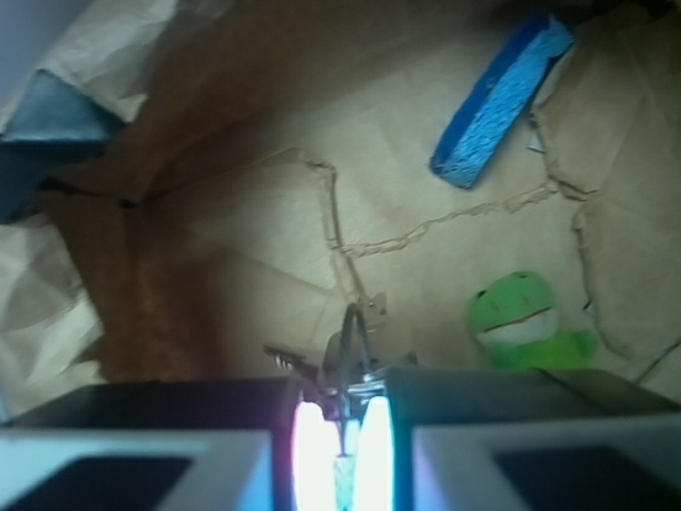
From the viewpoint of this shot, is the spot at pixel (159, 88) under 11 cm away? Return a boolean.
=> False
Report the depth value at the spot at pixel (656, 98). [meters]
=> 0.171 m.
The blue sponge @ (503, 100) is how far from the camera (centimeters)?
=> 15.9 cm.
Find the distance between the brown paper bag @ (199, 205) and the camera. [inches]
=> 7.7 in.
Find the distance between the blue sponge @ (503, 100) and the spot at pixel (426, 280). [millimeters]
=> 82 mm.
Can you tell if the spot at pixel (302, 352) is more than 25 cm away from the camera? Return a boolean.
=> False
